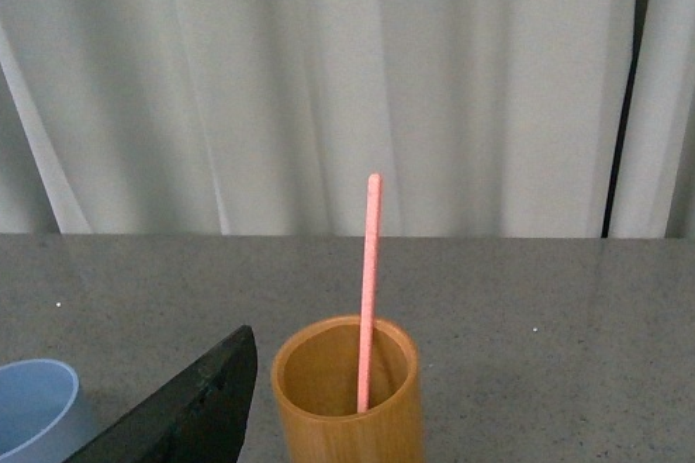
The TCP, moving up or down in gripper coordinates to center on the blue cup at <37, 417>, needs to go 0.217 meters down.
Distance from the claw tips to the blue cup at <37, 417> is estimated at 0.375 meters.
